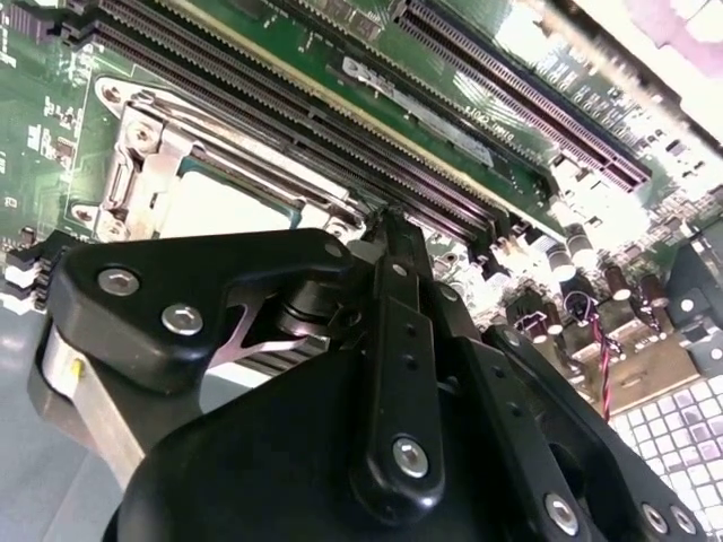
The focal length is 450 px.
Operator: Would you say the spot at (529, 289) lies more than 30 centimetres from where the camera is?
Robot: no
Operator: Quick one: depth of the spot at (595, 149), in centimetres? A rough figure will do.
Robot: The spot at (595, 149) sits about 13 centimetres away.
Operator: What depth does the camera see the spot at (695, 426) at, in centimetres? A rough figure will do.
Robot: 15 centimetres.
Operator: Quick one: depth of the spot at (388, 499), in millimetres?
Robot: About 60 millimetres from the camera.
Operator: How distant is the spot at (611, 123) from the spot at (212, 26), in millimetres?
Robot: Close to 113 millimetres.
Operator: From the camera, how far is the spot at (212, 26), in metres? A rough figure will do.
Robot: The camera is 0.09 metres from the spot at (212, 26).
